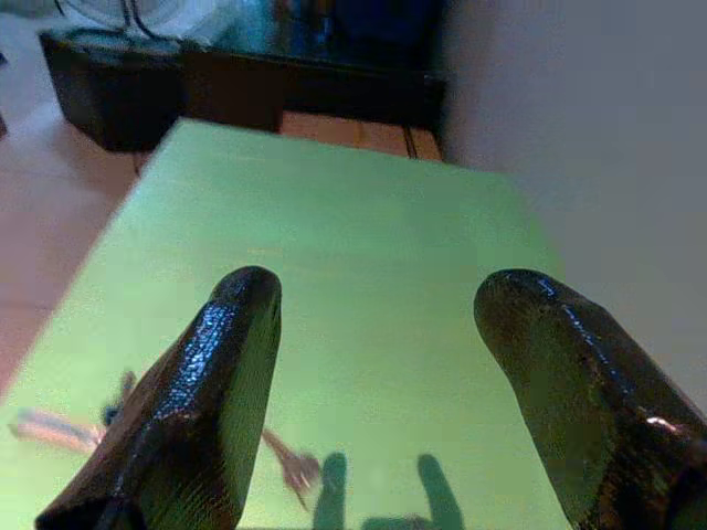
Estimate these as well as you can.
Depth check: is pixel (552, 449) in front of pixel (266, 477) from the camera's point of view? Yep.
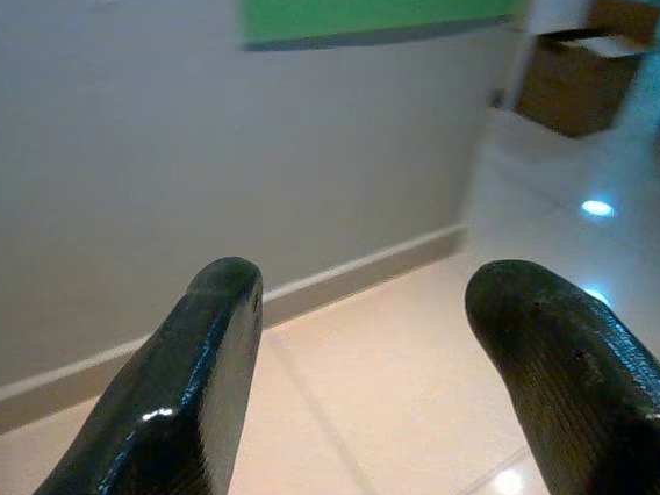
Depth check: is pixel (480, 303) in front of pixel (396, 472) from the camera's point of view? Yep.
